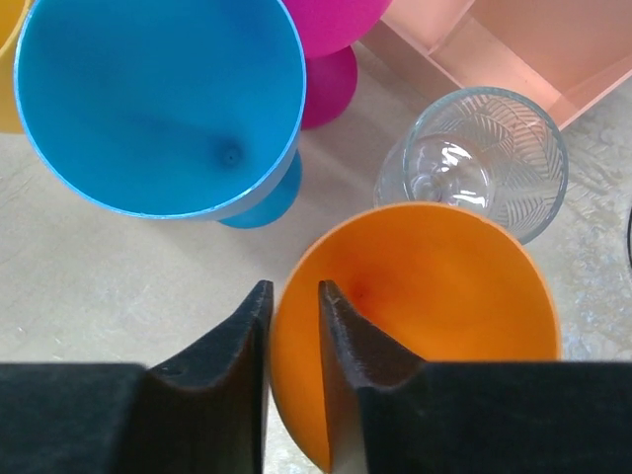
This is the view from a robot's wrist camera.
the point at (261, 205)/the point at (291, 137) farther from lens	the point at (261, 205)
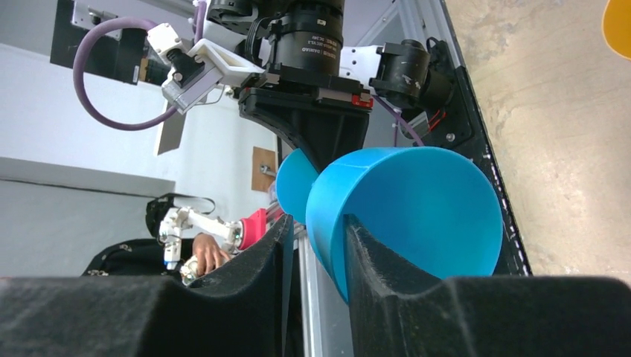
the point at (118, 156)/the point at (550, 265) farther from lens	the point at (118, 156)
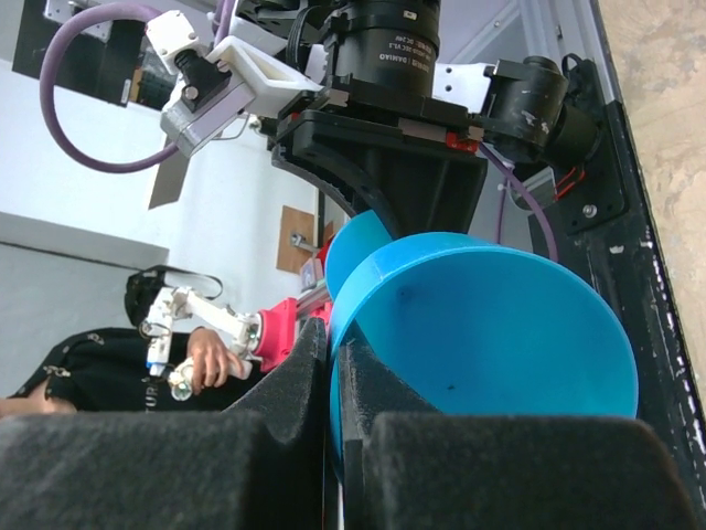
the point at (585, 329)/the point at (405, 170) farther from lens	the point at (405, 170)
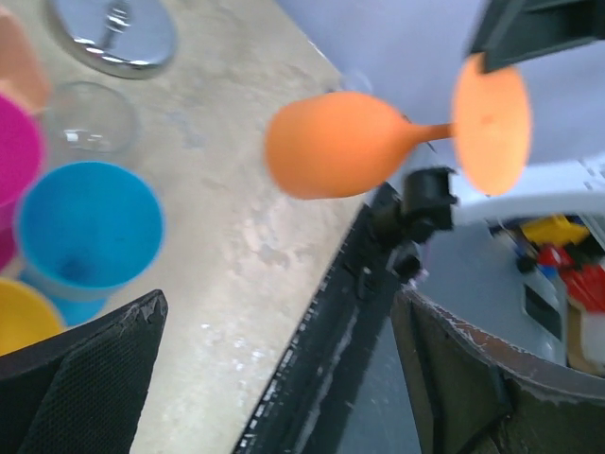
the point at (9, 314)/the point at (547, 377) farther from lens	the point at (9, 314)
